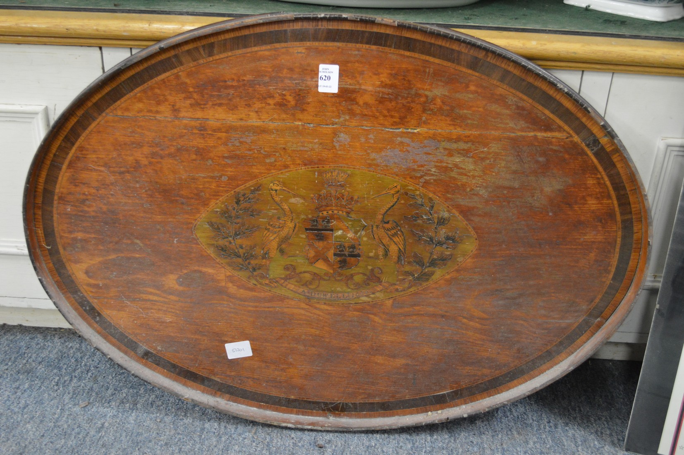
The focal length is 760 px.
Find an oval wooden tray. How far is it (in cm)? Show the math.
Location: (336, 221)
Endpoints: (25, 202), (643, 240)
Apparent span = sqrt((643 - 25)^2 + (240 - 202)^2) = 619 px
Real span ≈ 74.0 cm
Depth = focal length * real span / apparent span = 760 * 74.0 / 619 = 90.9 cm
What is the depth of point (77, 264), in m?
0.945
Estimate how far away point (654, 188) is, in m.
0.949
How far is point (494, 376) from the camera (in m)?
0.972
